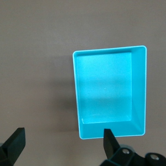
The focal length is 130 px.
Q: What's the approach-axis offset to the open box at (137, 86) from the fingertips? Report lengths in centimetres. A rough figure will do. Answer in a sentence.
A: In the pointing direction, the distance still to close between the jaws and the open box at (137, 86) is 34 centimetres.
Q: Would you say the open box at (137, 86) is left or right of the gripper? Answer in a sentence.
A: Horizontally, the open box at (137, 86) is offset from the gripper to the right.
